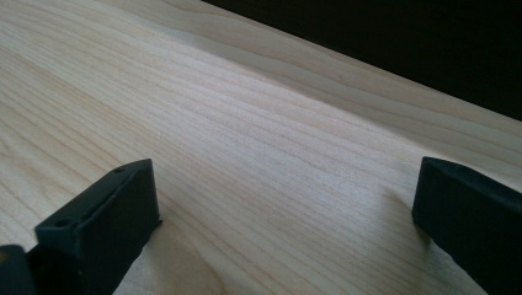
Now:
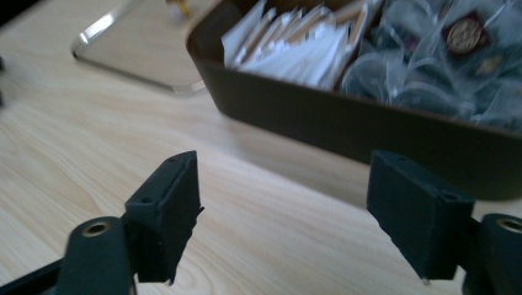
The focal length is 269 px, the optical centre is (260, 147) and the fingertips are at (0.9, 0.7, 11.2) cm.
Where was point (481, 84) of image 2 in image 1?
out of view
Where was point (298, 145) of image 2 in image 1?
[289, 38]
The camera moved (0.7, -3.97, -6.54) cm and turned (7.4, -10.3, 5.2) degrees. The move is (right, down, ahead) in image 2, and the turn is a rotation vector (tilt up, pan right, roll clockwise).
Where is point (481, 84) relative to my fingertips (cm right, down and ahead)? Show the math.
In image 1: out of view, so can't triangulate
Depth by eye ~ 14.6 cm
Right of the camera ~ 12.2 cm
Down from the camera ~ -3.5 cm
Offset = (right, down, depth) - fingertips = (12.2, -3.5, 14.6) - (0.9, 0.7, 11.2) = (11.3, -4.2, 3.4) cm
Would the fingertips close on that exact spot? no
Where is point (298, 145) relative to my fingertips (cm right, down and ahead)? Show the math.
In image 1: (289, 38)
Lens distortion: small
Corrected for the turn = (289, 38) rotated by (-7.4, 10.3, -5.2) degrees = (329, 70)
Shift in y = 70 - 145 = -75 px
Pixels from centre = 70 - 147 = -77 px
Depth = (focal length * move down - pixels from centre * move ahead) / shift = (269 * (-3.97) - (-77) * (-6.54)) / (-75) = (-1067.93 - 503.58) / (-75) = -1571.51 / (-75) = 21.0 cm
Right of the camera = (x - centre x) * depth / focal length = (298 - 260) * 21.0 / 269 = 3.0 cm
Down from the camera = (y - centre y) * depth / focal length = (145 - 147) * 21.0 / 269 = -0.2 cm
Offset = (right, down, depth) - fingertips = (3.0, -0.2, 21.0) - (0.9, 0.7, 11.2) = (2.1, -0.9, 9.8) cm
Would the fingertips close on that exact spot? no
